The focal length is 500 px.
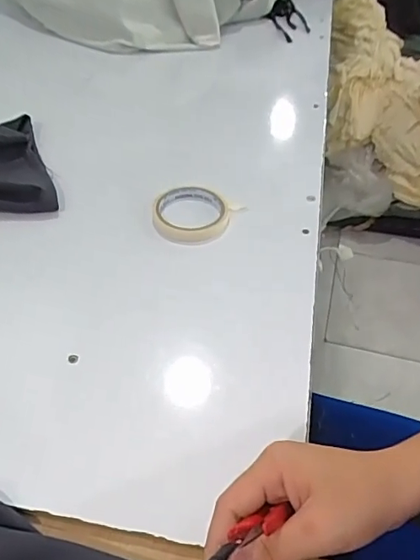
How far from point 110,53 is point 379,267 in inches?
42.18

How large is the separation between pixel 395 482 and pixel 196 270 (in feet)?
1.034

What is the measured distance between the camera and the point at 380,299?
1525mm

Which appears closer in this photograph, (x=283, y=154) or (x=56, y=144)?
(x=56, y=144)

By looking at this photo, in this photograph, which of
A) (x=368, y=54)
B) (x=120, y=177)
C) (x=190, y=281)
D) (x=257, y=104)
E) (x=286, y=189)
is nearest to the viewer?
(x=190, y=281)

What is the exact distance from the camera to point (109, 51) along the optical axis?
95.9cm

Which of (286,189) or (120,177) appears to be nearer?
(120,177)

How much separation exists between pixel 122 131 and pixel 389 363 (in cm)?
94.2

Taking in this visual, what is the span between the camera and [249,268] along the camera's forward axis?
1.841 feet

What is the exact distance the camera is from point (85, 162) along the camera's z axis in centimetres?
131.9

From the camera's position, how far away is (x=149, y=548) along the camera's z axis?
35.4cm

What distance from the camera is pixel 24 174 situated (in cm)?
61.7

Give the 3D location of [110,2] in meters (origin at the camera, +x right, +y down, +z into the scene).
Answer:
(-0.183, -0.510, 0.913)

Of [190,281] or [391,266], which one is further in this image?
[391,266]

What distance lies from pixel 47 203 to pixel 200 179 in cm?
95.5

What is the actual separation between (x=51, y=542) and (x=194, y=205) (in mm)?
401

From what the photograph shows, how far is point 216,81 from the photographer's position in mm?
1128

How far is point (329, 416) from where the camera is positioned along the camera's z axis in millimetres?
527

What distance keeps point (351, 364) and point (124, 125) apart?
2.838 feet

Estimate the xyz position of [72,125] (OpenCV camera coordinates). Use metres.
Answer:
(-0.333, -0.374, 1.204)

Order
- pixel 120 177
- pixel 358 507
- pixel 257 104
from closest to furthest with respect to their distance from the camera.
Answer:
pixel 358 507, pixel 257 104, pixel 120 177

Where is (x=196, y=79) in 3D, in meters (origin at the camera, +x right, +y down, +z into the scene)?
(-0.029, -0.438, 1.089)

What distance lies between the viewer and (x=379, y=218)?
1.693m
